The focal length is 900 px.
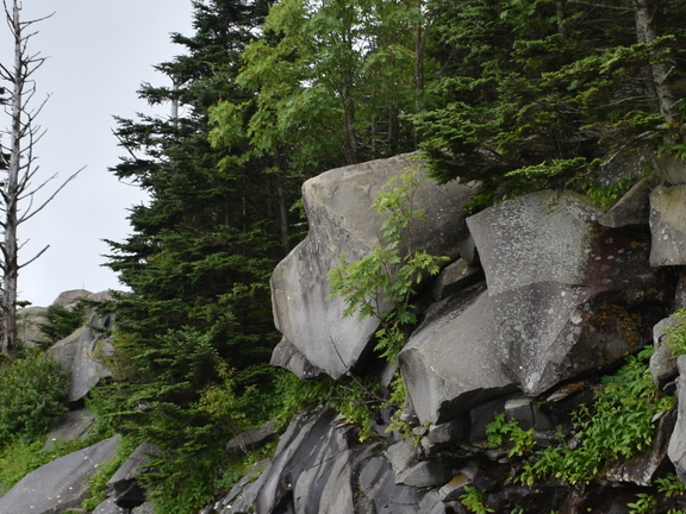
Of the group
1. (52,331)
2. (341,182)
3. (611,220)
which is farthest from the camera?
(52,331)

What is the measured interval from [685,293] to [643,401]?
5.16 feet

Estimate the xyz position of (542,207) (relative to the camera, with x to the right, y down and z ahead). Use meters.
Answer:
(2.94, -0.72, 12.81)

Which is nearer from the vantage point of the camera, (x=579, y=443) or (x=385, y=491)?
(x=579, y=443)

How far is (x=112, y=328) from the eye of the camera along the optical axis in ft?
77.5

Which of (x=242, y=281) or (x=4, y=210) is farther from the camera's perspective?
(x=4, y=210)

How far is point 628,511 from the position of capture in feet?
34.8

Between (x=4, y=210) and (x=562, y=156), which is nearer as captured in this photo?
(x=562, y=156)

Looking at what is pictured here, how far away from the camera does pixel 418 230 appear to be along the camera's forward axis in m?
14.3

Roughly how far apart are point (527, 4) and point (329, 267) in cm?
534

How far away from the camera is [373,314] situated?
14315 mm

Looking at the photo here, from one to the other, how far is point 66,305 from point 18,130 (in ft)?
19.7

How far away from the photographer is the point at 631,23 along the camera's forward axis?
46.3 ft

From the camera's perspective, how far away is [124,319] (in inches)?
777

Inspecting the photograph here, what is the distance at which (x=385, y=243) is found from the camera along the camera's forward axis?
1427cm

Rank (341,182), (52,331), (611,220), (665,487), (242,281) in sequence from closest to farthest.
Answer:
(665,487) < (611,220) < (341,182) < (242,281) < (52,331)

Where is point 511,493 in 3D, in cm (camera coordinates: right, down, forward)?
(234, 326, 1197)

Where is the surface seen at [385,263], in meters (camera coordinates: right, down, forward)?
(0.72, 0.12, 14.12)

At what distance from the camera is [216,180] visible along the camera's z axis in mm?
20865

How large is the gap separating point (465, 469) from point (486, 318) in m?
2.22

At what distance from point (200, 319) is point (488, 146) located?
829 cm

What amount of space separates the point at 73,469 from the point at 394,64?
11493 mm

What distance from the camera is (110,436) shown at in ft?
72.3
